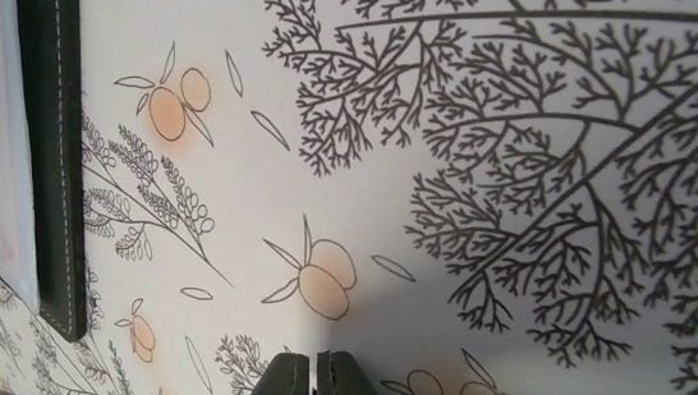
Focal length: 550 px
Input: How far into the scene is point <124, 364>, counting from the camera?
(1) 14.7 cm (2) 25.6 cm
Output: (1) 14.7 cm
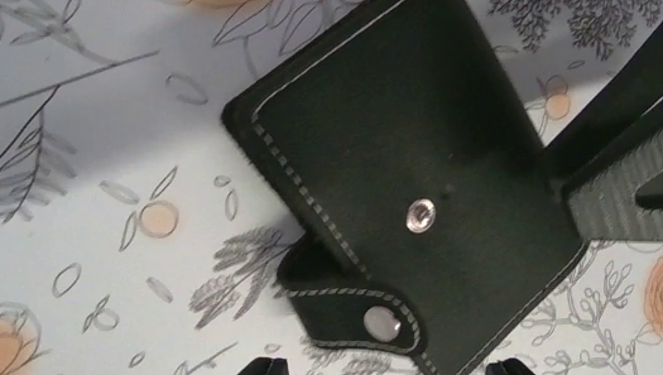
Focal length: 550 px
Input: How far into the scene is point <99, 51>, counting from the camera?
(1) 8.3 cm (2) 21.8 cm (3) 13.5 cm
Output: (3) 13.5 cm
